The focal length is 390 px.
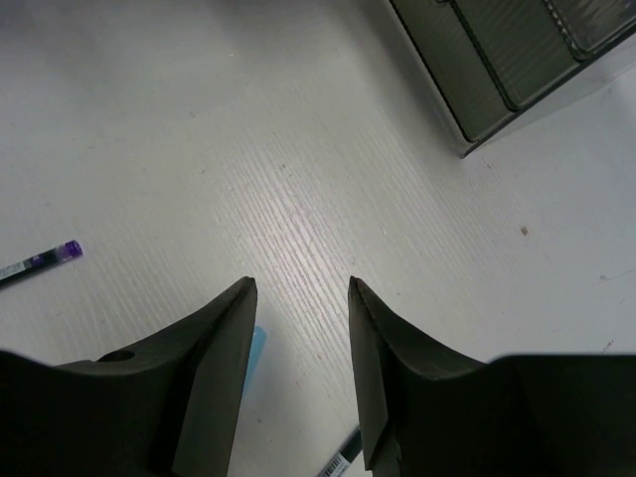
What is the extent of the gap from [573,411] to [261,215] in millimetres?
237

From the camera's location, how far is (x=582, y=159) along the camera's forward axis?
31.4 cm

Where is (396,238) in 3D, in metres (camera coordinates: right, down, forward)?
(0.054, -0.005, 0.273)

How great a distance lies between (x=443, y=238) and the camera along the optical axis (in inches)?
11.00

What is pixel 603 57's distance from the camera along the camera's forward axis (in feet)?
0.623

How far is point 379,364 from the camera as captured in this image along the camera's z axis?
0.081 meters

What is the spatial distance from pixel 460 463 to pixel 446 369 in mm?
24

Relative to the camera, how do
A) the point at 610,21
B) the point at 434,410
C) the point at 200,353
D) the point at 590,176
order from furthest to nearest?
1. the point at 590,176
2. the point at 610,21
3. the point at 200,353
4. the point at 434,410

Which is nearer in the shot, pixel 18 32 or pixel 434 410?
pixel 434 410

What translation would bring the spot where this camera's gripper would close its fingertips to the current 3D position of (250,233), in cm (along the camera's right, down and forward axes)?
(-3.8, -2.4, 10.6)

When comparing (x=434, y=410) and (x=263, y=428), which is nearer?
(x=434, y=410)

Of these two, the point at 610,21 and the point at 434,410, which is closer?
the point at 434,410

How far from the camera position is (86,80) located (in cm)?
25.4

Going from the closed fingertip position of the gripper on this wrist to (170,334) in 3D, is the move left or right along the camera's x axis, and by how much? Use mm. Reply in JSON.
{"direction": "left", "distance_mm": 28}

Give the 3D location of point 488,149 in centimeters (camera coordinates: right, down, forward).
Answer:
(13.2, -7.4, 30.1)

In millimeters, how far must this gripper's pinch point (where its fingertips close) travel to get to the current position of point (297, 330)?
107

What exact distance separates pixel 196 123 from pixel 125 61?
65 mm

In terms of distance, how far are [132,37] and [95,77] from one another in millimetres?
39

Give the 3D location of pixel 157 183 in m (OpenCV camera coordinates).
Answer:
(-0.104, -0.039, 0.250)

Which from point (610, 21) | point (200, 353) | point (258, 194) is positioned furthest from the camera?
point (258, 194)

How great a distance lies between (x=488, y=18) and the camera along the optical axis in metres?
0.220

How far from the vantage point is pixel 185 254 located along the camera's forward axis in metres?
0.245

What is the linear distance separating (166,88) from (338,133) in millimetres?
122

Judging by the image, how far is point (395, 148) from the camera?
286mm

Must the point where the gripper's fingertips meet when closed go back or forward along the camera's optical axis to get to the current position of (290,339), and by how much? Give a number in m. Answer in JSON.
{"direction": "forward", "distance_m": 0.098}

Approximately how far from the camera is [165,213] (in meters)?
0.248

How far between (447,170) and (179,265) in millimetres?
202
